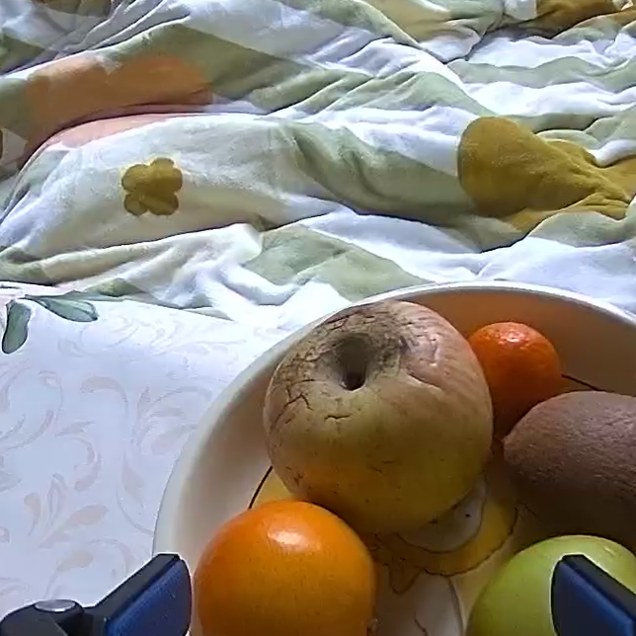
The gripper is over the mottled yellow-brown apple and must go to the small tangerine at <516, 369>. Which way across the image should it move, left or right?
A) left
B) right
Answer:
B
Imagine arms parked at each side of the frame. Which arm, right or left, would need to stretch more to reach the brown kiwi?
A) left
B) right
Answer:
A
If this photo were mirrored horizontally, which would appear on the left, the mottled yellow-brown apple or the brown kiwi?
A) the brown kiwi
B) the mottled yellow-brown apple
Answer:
A
